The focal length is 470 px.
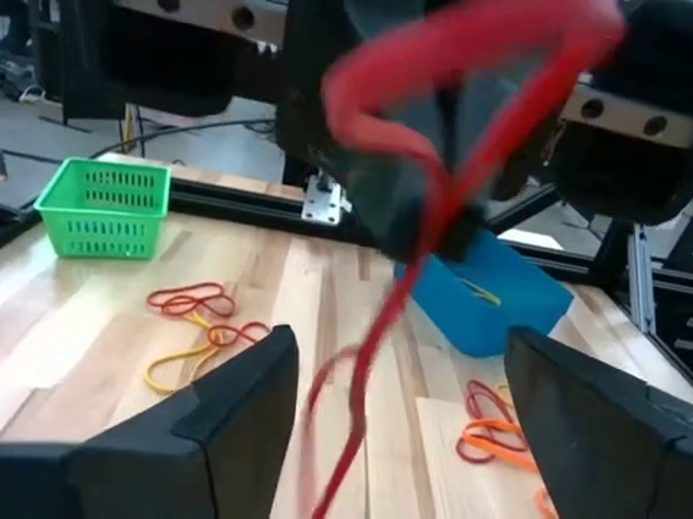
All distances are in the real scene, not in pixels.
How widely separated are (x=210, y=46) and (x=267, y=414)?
0.109 m

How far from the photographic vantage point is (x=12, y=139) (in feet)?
9.807

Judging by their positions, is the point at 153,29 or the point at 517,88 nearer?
the point at 517,88

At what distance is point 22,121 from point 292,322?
3731mm

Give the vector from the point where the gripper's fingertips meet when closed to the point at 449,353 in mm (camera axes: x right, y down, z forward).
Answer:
(87, 72, 342)

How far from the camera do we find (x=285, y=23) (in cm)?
11.8

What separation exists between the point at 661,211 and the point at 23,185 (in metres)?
2.948

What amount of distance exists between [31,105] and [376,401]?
4.290 meters

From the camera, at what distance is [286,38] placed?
11.5cm

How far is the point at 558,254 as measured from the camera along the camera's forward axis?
695mm

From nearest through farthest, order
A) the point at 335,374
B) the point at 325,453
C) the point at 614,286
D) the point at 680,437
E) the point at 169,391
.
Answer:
the point at 680,437 < the point at 325,453 < the point at 169,391 < the point at 335,374 < the point at 614,286

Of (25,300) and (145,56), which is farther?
(25,300)

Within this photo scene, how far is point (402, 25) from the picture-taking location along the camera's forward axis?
0.328 ft

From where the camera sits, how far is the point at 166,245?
0.527 m

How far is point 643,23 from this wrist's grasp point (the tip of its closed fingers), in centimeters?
10.4

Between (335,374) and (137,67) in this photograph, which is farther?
(335,374)

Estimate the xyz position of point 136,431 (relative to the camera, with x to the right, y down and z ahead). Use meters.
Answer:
(-0.027, 0.023, 0.062)

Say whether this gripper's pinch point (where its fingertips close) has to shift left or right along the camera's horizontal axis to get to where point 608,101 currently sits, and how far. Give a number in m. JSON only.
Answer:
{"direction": "right", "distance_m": 0.059}

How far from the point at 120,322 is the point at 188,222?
213 millimetres

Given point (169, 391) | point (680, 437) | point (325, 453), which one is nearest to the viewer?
point (680, 437)

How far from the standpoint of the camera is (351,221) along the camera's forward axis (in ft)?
2.100

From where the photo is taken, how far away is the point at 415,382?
15.87 inches

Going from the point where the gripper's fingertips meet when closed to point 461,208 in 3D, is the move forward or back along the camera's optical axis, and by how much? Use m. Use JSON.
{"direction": "back", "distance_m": 0.042}

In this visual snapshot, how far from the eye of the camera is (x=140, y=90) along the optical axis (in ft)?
0.459

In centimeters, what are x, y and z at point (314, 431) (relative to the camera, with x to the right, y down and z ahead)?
(-2.3, 12.3, 33.4)

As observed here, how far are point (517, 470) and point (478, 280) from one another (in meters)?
0.289

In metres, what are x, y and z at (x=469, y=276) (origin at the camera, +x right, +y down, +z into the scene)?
(0.160, 0.022, 0.601)
